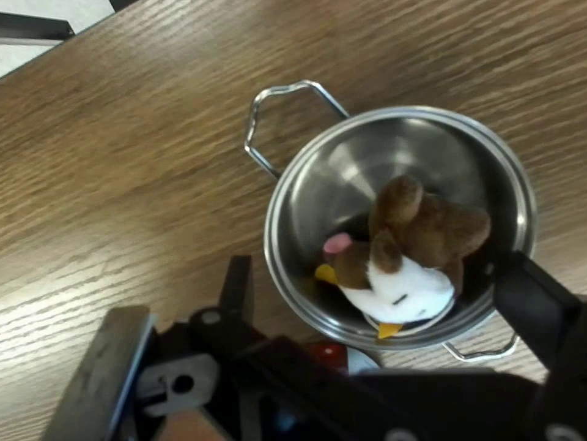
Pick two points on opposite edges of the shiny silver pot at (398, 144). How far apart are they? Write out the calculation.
Physical size ~ 9.3 cm
Edges: (360, 347), (404, 106)
Size in the image = sqrt((404 - 360)**2 + (347 - 106)**2) = 245 px
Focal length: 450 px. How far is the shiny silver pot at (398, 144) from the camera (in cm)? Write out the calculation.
Depth = focal length * physical size / size in the image = 450 * 9.3 / 245 = 17.1 cm
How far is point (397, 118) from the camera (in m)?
0.16
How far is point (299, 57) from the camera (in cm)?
17.5
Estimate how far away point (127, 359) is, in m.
0.09
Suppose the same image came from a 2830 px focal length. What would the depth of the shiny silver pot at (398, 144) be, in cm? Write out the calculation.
Depth = focal length * physical size / size in the image = 2830 * 9.3 / 245 = 107.4 cm
